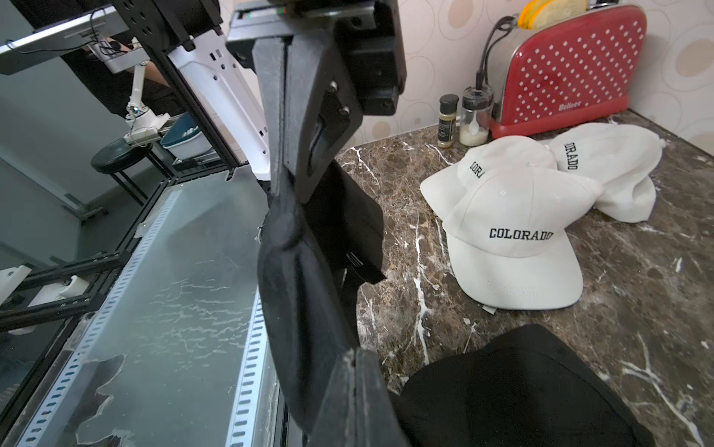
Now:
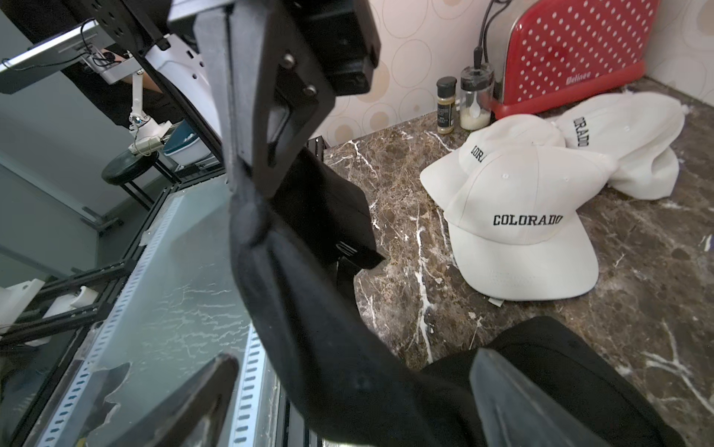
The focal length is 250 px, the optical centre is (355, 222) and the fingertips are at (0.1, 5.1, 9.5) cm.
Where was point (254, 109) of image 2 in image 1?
[303, 126]
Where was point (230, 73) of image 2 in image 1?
[283, 94]
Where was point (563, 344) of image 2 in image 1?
[551, 350]
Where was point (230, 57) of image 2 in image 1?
[284, 80]
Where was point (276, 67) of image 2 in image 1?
[323, 92]
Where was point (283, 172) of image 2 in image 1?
[316, 181]
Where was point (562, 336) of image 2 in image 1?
[550, 342]
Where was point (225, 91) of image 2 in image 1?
[277, 109]
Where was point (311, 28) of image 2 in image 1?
[352, 60]
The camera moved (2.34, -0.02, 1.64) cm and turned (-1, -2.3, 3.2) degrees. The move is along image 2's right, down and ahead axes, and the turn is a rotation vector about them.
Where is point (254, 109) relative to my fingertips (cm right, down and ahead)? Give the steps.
In image 1: (303, 126)
Lens distortion: small
Without the rotation = (303, 126) rotated by (1, 2.3, -3.2) degrees = (308, 125)
Parallax in x = 308 - 254 = 54 px
Pixels from centre = 308 - 355 = -47 px
Depth = (focal length * move right - pixels from centre * move ahead) / parallax = (250 * 2.34 - (-47) * 1.64) / 54 = (585 - (-77.08)) / 54 = 662.08 / 54 = 12.3 cm
Right of the camera ≈ -5.0 cm
Down from the camera ≈ -5.2 cm
From the fingertips = (right, down, depth) - fingertips = (-5.0, -5.2, 12.3) - (0.1, 5.1, 9.5) = (-5.1, -10.3, 2.8) cm
Between the fingers? no
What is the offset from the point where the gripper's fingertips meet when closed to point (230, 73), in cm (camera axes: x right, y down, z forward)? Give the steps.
In image 1: (283, 94)
Lens distortion: small
Without the rotation = (283, 94) rotated by (1, 2.3, -3.2) degrees = (286, 94)
Parallax in x = 286 - 230 = 56 px
Pixels from centre = 286 - 355 = -69 px
Depth = (focal length * move right - pixels from centre * move ahead) / parallax = (250 * 2.34 - (-69) * 1.64) / 56 = (585 - (-113.16)) / 56 = 698.16 / 56 = 12.5 cm
Right of the camera ≈ -6.3 cm
Down from the camera ≈ -6.9 cm
From the fingertips = (right, down, depth) - fingertips = (-6.3, -6.9, 12.5) - (0.1, 5.1, 9.5) = (-6.4, -12.0, 3.0) cm
Between the fingers? no
